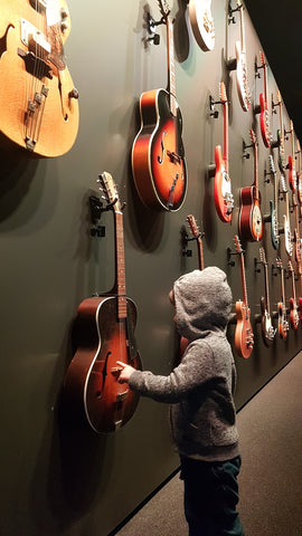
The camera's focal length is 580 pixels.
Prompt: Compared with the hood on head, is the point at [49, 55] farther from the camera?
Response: No.

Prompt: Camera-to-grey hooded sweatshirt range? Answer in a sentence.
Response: Seen from the camera, the grey hooded sweatshirt lies at a depth of 1.96 meters.

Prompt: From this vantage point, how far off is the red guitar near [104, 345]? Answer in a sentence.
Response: The camera is separated from the red guitar near [104, 345] by 2.01 meters.

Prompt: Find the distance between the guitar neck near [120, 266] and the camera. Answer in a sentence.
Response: The guitar neck near [120, 266] has a depth from the camera of 2.21 meters.

